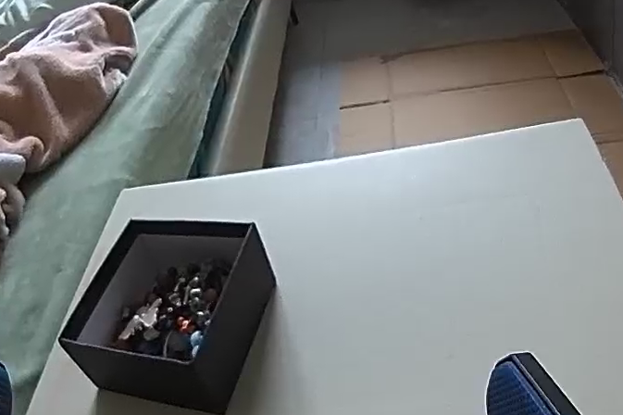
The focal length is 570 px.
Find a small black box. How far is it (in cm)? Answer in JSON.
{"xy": [215, 348], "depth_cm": 32.8}
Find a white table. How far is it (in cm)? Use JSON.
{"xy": [425, 302], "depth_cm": 35.6}
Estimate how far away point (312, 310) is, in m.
0.382
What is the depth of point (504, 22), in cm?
145.1
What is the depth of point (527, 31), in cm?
138.2
